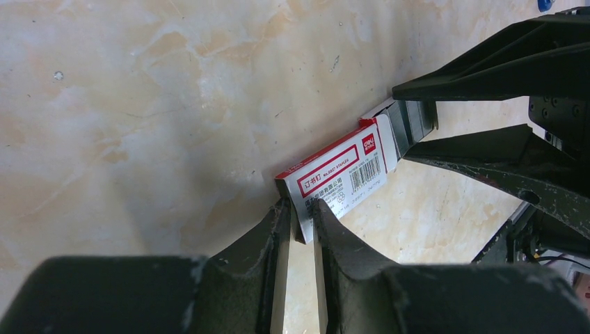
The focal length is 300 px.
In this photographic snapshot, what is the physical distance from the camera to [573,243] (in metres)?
0.39

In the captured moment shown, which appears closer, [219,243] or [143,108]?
[143,108]

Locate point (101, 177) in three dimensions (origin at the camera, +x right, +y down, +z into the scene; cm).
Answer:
(-6.8, 0.4, 10.2)

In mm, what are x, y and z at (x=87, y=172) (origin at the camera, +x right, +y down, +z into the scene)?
(-71, 2, 100)

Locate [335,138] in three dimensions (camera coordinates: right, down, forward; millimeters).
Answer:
(20, -16, 170)

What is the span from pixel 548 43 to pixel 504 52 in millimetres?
18

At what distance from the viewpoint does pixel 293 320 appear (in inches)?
6.62

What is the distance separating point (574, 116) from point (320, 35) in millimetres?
131

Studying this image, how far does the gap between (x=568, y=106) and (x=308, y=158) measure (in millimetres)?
132

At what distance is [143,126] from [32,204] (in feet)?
0.13

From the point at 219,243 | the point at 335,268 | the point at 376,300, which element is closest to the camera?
the point at 376,300

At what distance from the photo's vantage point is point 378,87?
0.617 ft

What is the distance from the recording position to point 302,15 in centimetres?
14.5

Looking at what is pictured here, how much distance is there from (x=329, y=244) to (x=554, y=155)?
0.465 feet

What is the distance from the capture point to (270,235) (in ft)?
0.31

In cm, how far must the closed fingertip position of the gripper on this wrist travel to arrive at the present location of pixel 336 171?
2.6

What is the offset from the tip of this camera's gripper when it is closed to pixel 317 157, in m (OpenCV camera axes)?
(0.009, -0.024, 0.001)

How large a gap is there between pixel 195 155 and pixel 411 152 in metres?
0.14

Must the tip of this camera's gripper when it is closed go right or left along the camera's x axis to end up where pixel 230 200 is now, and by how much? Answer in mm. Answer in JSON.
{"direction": "left", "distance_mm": 31}

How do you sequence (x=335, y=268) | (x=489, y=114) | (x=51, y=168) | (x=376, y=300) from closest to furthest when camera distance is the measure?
(x=376, y=300) → (x=335, y=268) → (x=51, y=168) → (x=489, y=114)

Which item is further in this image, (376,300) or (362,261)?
(362,261)

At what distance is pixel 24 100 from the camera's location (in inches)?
3.46

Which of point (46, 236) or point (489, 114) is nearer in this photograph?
point (46, 236)

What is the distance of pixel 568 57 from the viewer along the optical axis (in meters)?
0.11

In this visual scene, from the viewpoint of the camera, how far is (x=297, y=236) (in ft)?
0.51

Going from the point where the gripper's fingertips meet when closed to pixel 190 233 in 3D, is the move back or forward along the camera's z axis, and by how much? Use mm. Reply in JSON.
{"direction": "back", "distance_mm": 25}

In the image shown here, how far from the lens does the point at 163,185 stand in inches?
4.54
